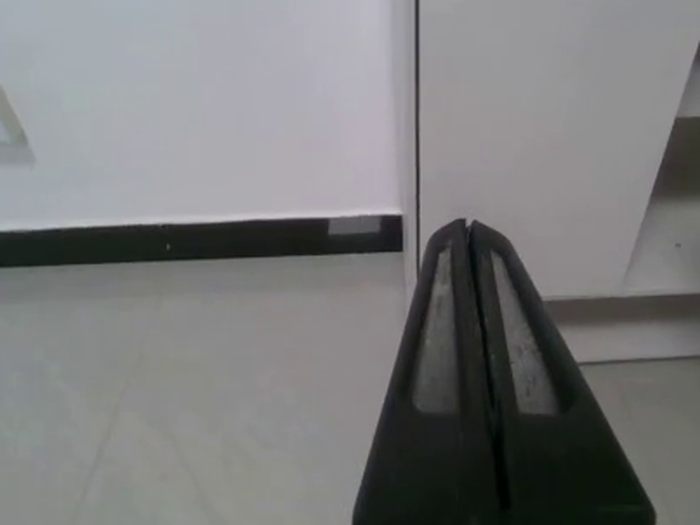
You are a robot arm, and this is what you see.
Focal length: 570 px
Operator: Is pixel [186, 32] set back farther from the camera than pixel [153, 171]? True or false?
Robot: false
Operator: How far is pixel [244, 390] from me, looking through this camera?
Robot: In this image, the depth of pixel [244, 390] is roughly 69.2 centimetres.
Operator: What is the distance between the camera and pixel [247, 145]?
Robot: In camera coordinates, pixel [247, 145] has a depth of 75.4 centimetres.
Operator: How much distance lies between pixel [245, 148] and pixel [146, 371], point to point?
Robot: The 3D distance between pixel [245, 148] and pixel [146, 371] comes to 30.5 centimetres.
